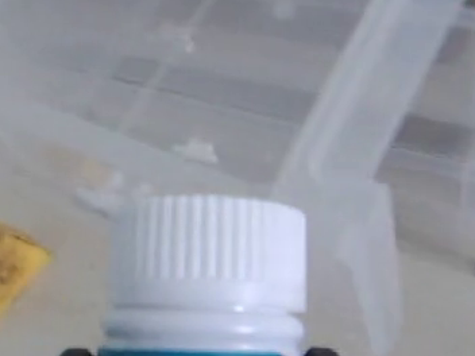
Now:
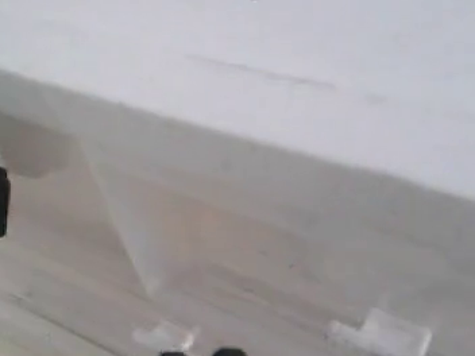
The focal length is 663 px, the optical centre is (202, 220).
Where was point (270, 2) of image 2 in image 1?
out of view
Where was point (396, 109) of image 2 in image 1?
out of view
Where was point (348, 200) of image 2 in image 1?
out of view
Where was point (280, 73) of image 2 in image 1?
out of view
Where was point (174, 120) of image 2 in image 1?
out of view
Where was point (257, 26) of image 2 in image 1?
out of view
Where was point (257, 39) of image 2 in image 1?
out of view
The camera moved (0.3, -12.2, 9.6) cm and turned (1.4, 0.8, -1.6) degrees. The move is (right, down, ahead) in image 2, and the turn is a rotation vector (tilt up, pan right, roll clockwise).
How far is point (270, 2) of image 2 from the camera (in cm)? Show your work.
In image 1: out of view, so can't triangulate
Depth ≈ 16.6 cm
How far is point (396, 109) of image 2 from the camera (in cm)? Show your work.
In image 1: out of view, so can't triangulate
Depth ≈ 13.2 cm
